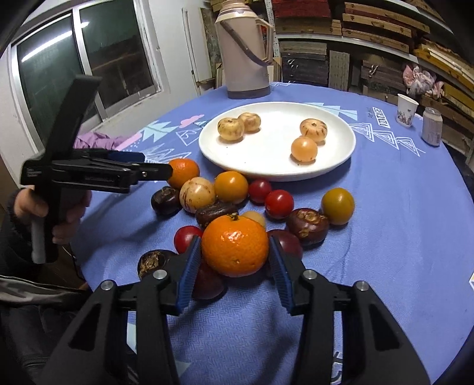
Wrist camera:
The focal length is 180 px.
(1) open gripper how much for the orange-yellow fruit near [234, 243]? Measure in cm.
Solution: 4 centimetres
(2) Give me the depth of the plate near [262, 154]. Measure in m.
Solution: 0.27 metres
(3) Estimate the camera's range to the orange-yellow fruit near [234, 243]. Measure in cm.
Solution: 11 centimetres
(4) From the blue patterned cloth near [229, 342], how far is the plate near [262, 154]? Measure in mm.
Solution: 244 millimetres
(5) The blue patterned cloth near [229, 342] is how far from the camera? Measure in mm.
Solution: 105 millimetres
